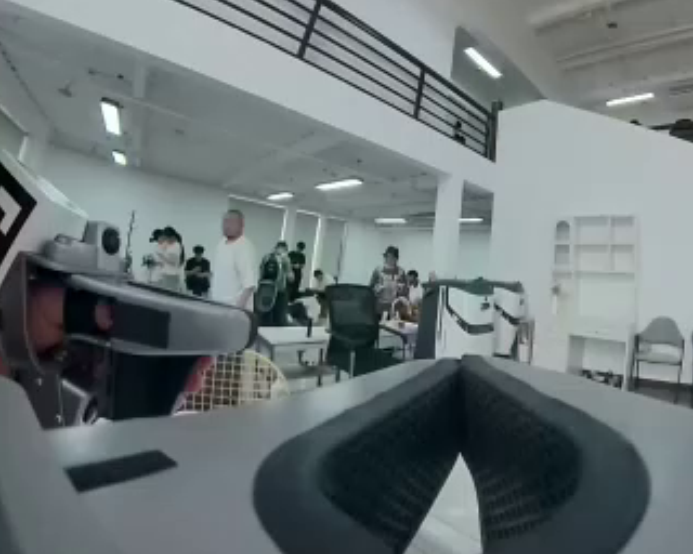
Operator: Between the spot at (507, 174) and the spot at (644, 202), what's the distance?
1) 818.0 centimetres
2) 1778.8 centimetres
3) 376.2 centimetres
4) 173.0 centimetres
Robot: 4
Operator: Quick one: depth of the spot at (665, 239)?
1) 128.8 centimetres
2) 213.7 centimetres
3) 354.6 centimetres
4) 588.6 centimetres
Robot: 2
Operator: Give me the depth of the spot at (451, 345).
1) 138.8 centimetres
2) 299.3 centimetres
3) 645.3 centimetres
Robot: 2
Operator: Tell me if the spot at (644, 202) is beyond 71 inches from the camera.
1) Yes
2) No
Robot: 1
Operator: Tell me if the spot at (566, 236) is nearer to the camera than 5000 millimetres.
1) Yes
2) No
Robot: 1
